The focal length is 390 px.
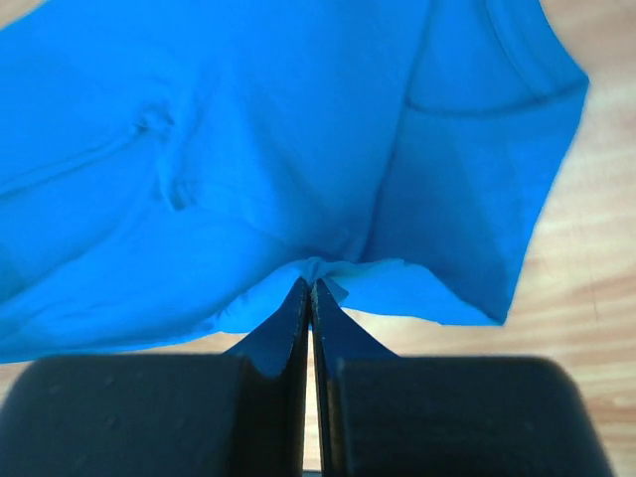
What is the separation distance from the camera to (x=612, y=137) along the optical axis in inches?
8.16

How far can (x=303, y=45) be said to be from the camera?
0.782 ft

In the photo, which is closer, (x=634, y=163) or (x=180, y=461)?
(x=180, y=461)

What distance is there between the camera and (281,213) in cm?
28.5

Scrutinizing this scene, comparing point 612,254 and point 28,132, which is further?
point 28,132

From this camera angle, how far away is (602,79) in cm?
20.0

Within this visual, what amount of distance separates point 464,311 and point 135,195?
275mm

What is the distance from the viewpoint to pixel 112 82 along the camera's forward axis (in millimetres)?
292

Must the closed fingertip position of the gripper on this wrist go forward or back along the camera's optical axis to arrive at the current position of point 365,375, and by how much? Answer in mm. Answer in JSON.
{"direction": "back", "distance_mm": 117}

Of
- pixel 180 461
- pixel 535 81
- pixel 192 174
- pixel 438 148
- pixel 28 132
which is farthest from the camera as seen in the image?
pixel 28 132

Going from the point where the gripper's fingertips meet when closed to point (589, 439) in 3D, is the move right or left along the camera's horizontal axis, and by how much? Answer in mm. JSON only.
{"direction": "right", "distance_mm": 22}

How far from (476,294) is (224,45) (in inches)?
9.37

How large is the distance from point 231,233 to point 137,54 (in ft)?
0.482

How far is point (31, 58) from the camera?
1.007 feet

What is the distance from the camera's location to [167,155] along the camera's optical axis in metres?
0.298

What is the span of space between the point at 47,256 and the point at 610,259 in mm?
480

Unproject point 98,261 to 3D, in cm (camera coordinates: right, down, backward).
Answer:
(-20.7, 2.4, -36.8)

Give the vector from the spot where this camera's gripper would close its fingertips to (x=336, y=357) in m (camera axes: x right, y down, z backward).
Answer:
(0.006, 0.003, 0.074)

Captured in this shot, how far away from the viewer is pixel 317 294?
12.3 centimetres

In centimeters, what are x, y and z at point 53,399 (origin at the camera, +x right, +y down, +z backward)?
(-2.1, 1.3, -3.1)

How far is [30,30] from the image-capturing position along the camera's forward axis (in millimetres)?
298

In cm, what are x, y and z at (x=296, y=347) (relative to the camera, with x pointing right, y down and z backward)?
(-0.4, 2.5, -8.5)

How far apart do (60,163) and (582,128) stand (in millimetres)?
394

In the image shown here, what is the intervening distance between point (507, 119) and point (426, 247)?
0.092 meters

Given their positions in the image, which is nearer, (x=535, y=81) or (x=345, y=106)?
(x=535, y=81)

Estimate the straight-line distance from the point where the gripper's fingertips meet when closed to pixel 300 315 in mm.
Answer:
45

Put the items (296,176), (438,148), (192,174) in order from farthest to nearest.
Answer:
1. (192,174)
2. (296,176)
3. (438,148)
